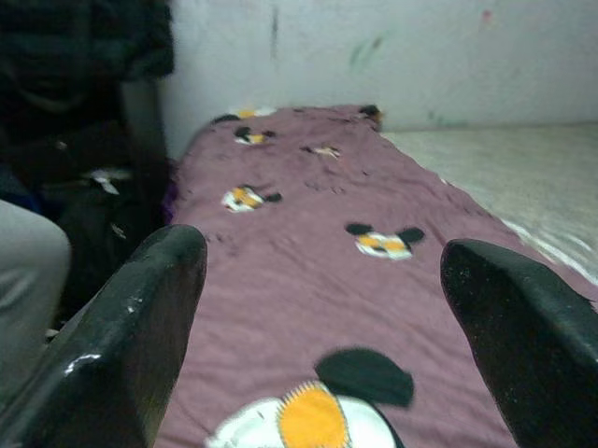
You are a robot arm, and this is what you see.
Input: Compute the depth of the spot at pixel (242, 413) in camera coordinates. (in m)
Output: 0.380
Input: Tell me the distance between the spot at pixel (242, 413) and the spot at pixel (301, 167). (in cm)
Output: 68.9
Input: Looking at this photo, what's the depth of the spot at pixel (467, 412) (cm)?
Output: 37.4
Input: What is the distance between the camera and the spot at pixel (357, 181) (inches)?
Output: 35.7
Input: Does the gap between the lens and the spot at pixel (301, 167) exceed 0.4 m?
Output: yes
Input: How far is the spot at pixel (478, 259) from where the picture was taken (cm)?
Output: 8.5
